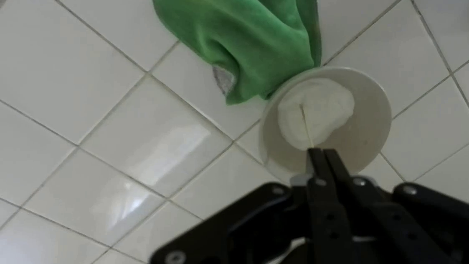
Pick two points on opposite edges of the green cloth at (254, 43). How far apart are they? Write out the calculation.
Actual span ≈ 12.3 cm
Edges: (185, 43), (320, 43)
Span in the image = 320 - 185 = 135 px
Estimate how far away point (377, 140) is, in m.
0.295
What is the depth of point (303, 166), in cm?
32.7
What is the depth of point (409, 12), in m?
0.292
